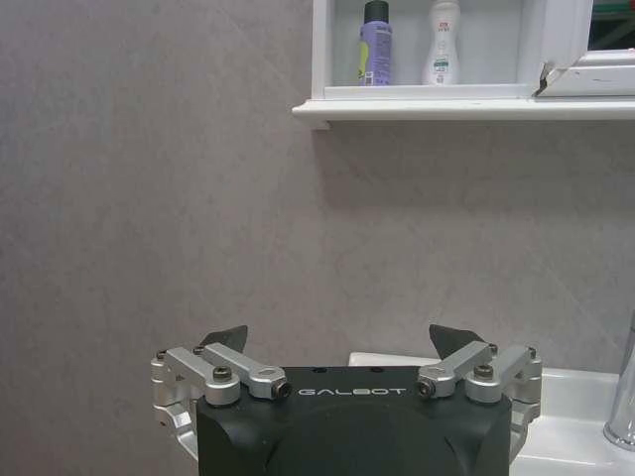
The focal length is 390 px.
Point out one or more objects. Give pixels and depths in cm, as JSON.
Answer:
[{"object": "purple bottle", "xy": [375, 45], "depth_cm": 52.9}, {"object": "grey wall", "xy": [150, 198], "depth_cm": 69.5}]

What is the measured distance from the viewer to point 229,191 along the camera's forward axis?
668 millimetres

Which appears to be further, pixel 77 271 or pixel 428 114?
pixel 77 271

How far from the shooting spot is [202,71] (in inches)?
25.43

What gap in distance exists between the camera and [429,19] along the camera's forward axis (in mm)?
569

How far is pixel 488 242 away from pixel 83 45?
0.762 meters

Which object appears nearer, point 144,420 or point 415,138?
point 415,138

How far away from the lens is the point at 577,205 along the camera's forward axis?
1.882ft

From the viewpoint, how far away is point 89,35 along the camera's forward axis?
0.669 m

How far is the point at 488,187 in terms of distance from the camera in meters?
0.592

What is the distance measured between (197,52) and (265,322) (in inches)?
18.67

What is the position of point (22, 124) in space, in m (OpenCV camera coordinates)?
(-0.552, -0.223, 0.714)

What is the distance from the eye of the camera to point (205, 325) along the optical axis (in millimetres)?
715

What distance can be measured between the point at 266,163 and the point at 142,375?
479 millimetres

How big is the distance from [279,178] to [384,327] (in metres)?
0.306

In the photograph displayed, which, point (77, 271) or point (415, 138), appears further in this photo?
point (77, 271)

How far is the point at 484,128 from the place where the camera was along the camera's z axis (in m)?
0.581

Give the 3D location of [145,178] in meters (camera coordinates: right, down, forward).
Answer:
(-0.311, -0.118, 0.691)
